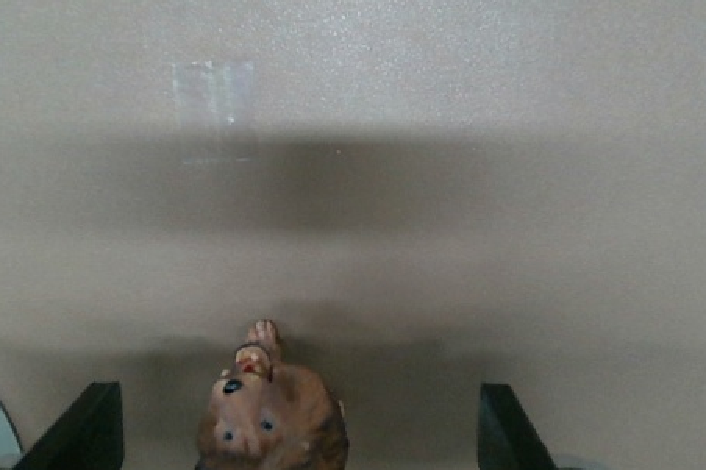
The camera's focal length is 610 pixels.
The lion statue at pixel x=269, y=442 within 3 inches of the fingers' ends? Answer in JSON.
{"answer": true}

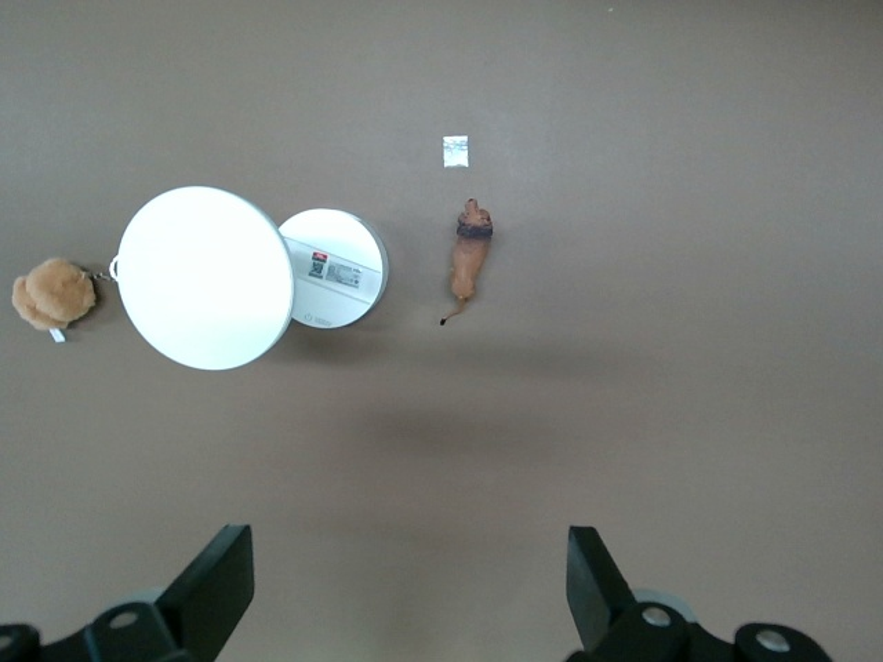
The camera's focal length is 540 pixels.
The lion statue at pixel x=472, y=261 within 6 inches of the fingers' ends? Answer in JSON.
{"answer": false}

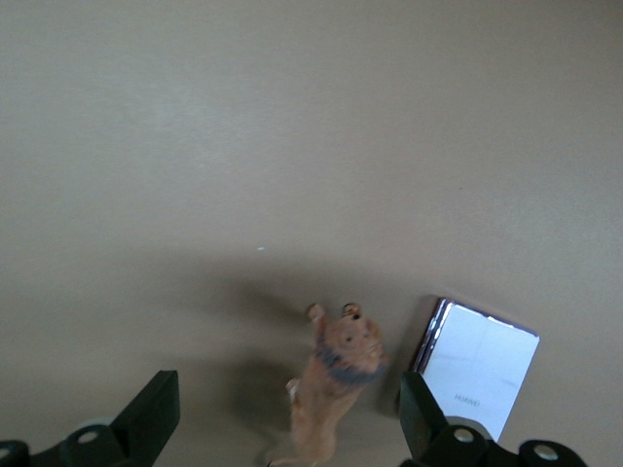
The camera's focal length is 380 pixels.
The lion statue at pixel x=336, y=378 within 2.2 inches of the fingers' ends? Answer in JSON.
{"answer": true}

